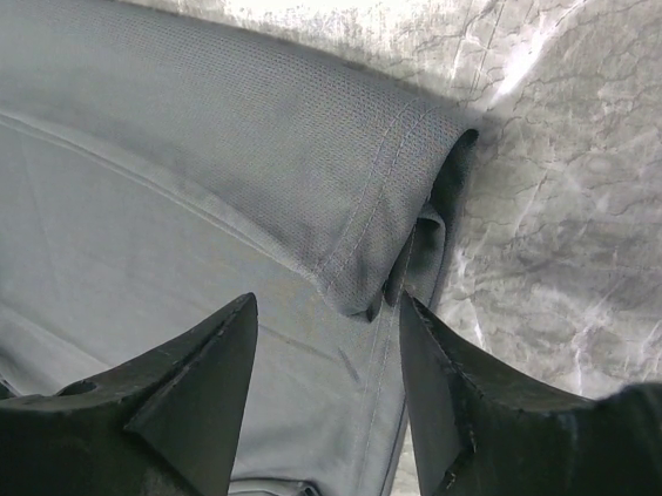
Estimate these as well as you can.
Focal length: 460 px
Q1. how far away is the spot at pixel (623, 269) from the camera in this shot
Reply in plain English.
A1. Seen from the camera, the spot at pixel (623, 269) lies at a depth of 5.4 inches.

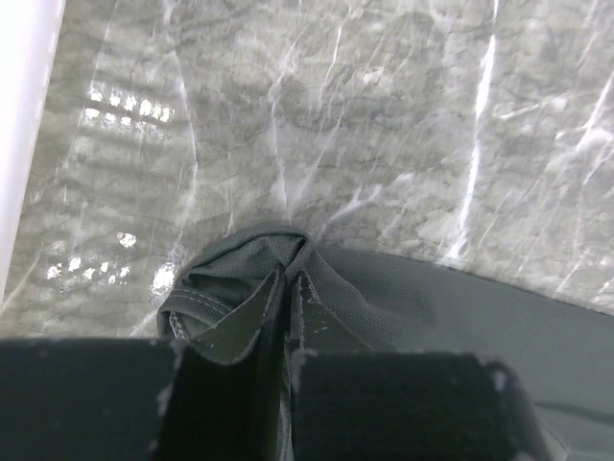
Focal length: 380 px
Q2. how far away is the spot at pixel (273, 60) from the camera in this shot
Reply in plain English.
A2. Seen from the camera, the spot at pixel (273, 60) lies at a depth of 5.7 inches.

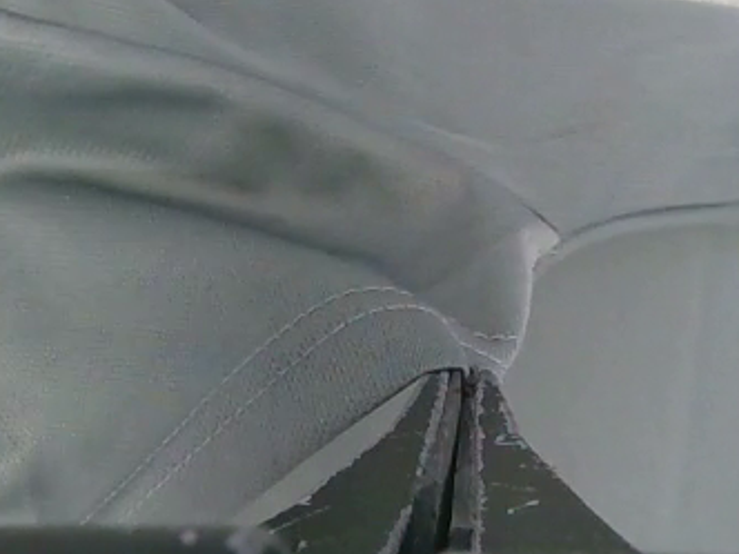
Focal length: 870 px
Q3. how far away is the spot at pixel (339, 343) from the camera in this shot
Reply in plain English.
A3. Seen from the camera, the spot at pixel (339, 343) lies at a depth of 9.6 inches.

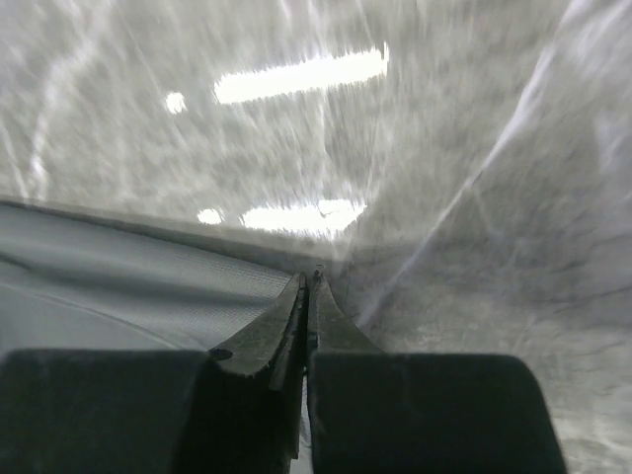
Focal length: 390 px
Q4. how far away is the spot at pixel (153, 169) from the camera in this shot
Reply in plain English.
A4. Seen from the camera, the spot at pixel (153, 169) lies at a depth of 7.6 inches.

